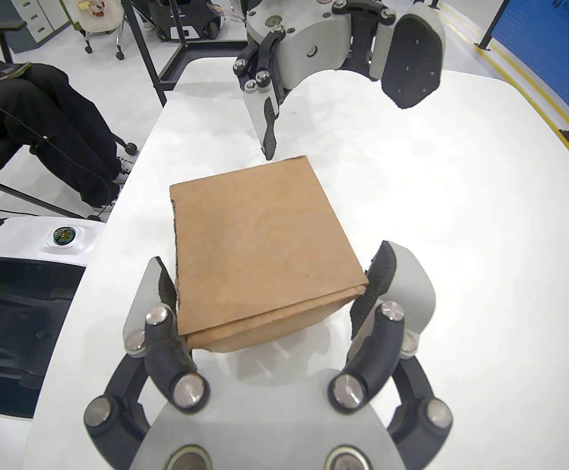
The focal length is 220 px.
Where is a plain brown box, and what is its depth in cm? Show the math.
Pixel: (265, 258)
Edge pixels: (176, 273), (345, 236)
Size in pixels = sqrt((345 - 176)^2 + (273 - 236)^2) = 173 px
True size ≈ 7.9 cm
Depth = focal length * true size / size in pixels = 220 * 7.9 / 173 = 10.0 cm
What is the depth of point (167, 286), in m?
0.10
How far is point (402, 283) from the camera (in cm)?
8.2
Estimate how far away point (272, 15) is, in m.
0.14
